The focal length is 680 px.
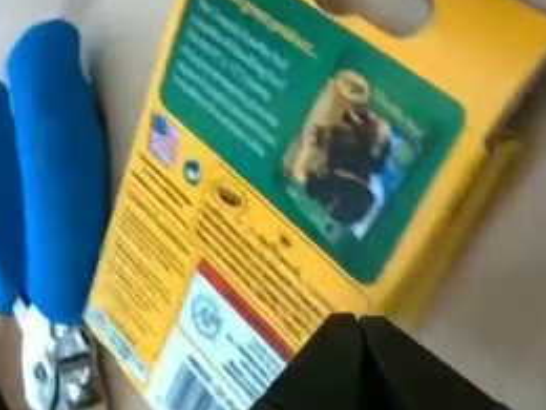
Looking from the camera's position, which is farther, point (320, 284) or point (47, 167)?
point (47, 167)

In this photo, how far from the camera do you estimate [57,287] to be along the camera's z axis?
176mm

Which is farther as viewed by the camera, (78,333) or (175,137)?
(78,333)

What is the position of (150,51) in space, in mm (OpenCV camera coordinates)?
(-29, -36, 162)

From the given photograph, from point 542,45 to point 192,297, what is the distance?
3.45 inches

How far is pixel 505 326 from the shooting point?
0.108 meters

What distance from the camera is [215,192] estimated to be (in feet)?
0.454

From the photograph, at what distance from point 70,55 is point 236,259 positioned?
0.241 ft

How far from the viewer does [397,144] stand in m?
0.108

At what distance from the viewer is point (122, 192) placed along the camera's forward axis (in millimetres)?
159

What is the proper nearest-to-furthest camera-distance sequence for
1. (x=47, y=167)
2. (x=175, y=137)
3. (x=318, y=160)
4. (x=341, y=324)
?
1. (x=341, y=324)
2. (x=318, y=160)
3. (x=175, y=137)
4. (x=47, y=167)

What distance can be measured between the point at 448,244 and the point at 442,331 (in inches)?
0.65

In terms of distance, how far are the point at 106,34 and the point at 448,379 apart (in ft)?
0.423

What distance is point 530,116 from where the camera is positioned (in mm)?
101

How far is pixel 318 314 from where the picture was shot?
0.405ft

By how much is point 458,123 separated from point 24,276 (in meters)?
0.141

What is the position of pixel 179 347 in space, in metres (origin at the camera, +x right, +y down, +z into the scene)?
(-0.021, 0.032, 0.153)

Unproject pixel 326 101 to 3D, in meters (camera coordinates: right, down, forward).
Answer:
(0.009, -0.018, 0.117)

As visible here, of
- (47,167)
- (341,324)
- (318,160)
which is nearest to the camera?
(341,324)

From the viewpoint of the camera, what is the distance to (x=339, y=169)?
116mm

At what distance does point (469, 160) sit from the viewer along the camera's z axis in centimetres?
10.1

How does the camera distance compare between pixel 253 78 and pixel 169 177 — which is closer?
pixel 253 78

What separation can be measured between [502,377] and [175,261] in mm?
73
